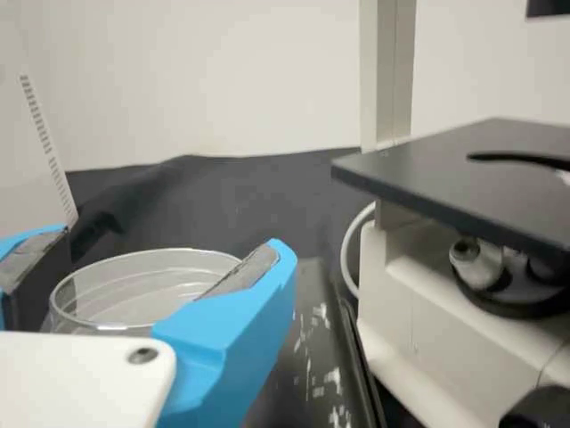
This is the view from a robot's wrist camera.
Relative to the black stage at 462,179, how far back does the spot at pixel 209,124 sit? around 25.6 inches
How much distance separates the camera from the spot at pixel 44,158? around 19.8 inches
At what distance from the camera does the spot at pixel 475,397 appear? around 8.9 inches
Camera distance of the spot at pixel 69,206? around 21.9 inches
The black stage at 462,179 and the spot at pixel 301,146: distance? around 26.5 inches
